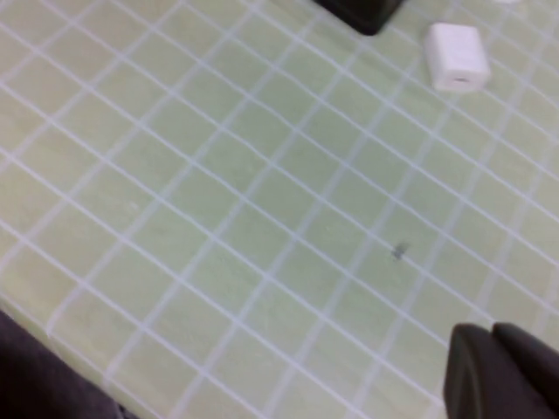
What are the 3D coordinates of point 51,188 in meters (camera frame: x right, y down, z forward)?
(-0.162, -0.023, 0.383)

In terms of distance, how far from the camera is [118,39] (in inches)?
17.46

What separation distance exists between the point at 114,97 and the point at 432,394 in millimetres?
333

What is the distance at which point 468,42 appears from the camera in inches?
19.83

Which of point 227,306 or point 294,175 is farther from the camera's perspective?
point 294,175

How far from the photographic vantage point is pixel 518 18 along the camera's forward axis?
0.576 metres

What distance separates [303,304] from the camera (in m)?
0.394

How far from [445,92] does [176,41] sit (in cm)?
25.4

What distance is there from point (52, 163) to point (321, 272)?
21.5 centimetres

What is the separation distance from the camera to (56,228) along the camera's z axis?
0.373 m

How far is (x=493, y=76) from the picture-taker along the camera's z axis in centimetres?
53.2

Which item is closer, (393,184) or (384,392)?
(384,392)

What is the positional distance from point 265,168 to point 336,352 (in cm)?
15.5

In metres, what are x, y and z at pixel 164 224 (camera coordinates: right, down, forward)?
(-0.084, 0.003, 0.393)

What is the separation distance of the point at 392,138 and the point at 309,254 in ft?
0.462

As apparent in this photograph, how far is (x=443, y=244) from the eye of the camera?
442mm

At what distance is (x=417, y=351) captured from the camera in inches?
15.78

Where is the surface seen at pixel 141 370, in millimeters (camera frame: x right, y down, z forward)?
(-89, 99, 351)

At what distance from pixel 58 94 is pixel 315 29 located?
0.238 meters

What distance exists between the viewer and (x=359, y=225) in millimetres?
431

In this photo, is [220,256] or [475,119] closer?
[220,256]

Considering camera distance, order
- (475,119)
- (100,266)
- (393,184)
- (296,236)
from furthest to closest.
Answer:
1. (475,119)
2. (393,184)
3. (296,236)
4. (100,266)

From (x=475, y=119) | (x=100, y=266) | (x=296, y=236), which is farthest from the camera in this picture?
(x=475, y=119)
